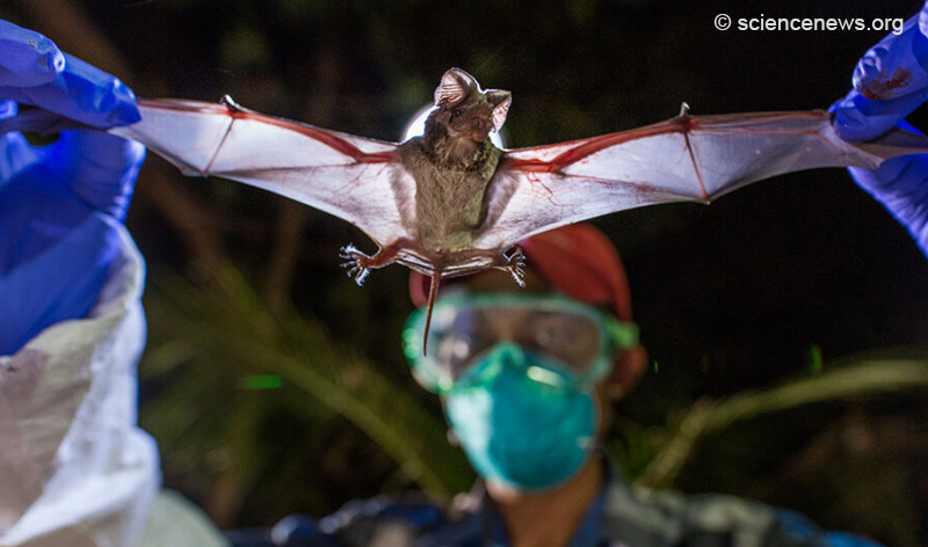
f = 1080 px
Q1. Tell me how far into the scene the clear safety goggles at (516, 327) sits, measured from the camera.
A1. 80 centimetres

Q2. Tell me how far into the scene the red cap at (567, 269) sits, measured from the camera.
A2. 78 centimetres

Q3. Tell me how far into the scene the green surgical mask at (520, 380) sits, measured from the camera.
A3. 76 centimetres

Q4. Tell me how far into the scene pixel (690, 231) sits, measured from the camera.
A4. 66 centimetres

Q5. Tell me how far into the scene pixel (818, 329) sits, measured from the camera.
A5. 72 centimetres

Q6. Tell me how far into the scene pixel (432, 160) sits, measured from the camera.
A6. 50 centimetres

